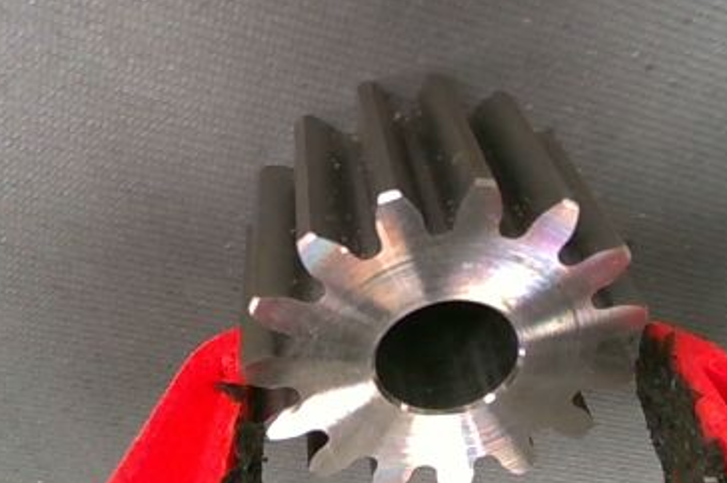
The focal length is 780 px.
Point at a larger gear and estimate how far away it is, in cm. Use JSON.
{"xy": [478, 248], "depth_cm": 7.4}
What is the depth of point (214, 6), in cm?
8.5
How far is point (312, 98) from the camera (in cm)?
9.2
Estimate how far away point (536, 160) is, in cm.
8.0
